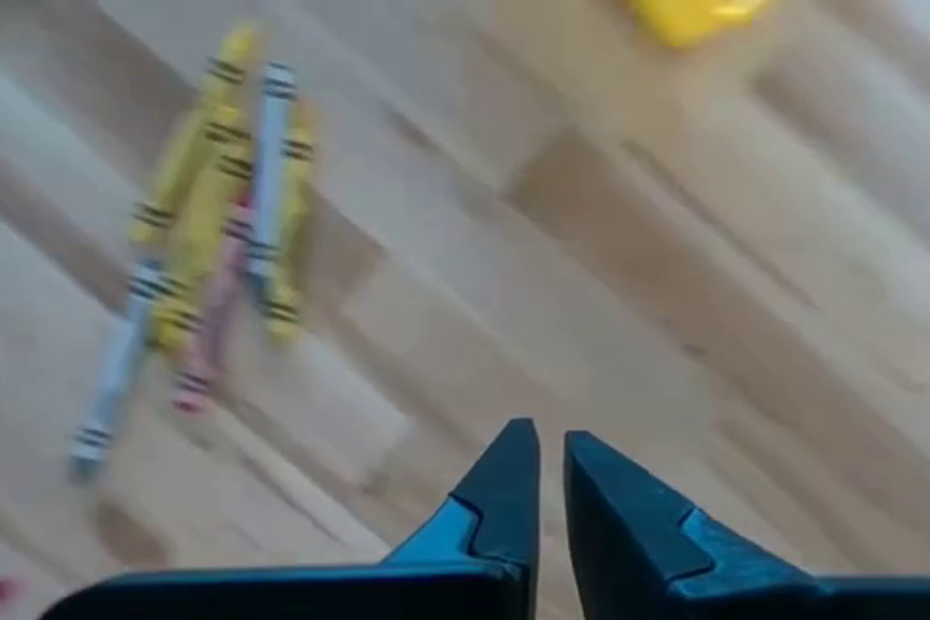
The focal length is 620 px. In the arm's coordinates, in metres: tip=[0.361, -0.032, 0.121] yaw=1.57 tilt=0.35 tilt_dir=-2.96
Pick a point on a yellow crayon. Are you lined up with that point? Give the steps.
Yellow crayon: pixel (182, 161)
Where the gripper would land: (556, 388)
Error right in the picture: about -0.140 m
Error up in the picture: about 0.085 m
Picture right, in the arm's axes = (cos(yaw), sin(yaw)) = (cos(1.57), sin(1.57)) = (0.001, 1.000)
Picture up, in the arm's axes = (-sin(yaw), cos(yaw)) = (-1.000, 0.001)
Move = error right * picture right + error up * picture up = -0.140 * (0.001, 1.000) + 0.085 * (-1.000, 0.001) = (-0.085, -0.140) m
Goal = tip + move = (0.361, -0.032) + (-0.085, -0.140) = (0.276, -0.172) m
Distance to move = sqrt((-0.085)^2 + (-0.140)^2) = 0.164 m
Lined up (within 0.02 m)? 0.164 >= 0.02, so no
